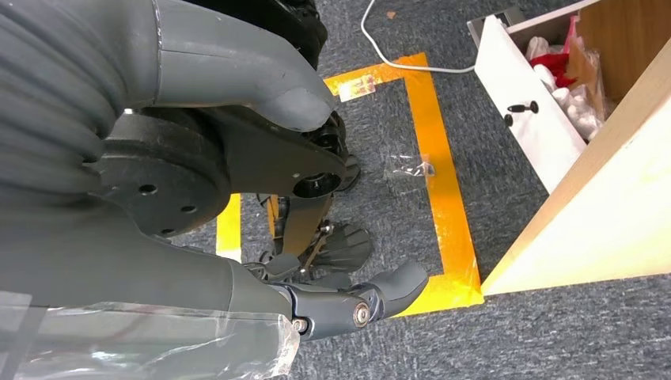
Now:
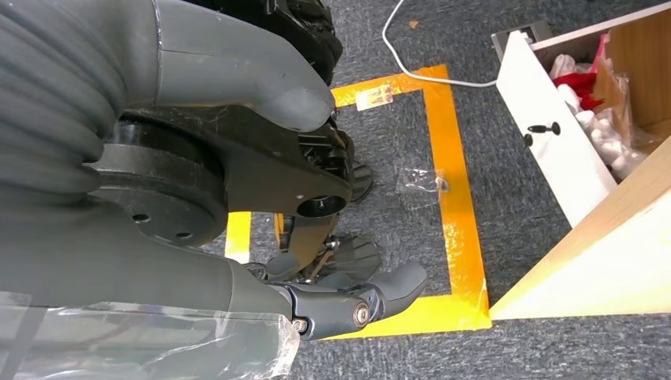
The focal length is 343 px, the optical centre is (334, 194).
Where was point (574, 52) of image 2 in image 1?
[546, 34]
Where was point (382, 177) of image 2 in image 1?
[369, 165]
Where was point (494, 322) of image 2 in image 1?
[486, 298]
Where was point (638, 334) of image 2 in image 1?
[621, 298]
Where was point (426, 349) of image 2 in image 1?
[423, 329]
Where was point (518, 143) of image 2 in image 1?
[499, 125]
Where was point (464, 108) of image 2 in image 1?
[445, 93]
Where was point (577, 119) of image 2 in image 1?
[553, 96]
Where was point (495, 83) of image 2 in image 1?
[473, 68]
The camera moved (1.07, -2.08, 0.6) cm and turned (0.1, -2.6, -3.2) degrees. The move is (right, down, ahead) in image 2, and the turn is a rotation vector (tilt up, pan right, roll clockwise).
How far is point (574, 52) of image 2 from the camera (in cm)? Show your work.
In image 1: (546, 34)
Lens distortion: small
Without the rotation = (546, 34) rotated by (-0.1, 2.6, 3.2) degrees = (577, 43)
Disparity in y = 43 - 52 = -9 px, too small to triangulate
Estimated depth: about 67.5 cm
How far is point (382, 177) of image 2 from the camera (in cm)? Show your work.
In image 1: (369, 165)
Lens distortion: small
Without the rotation = (369, 165) rotated by (-0.1, 2.6, 3.2) degrees = (386, 168)
Disparity in y = 168 - 177 = -9 px, too small to triangulate
Estimated depth: about 77.5 cm
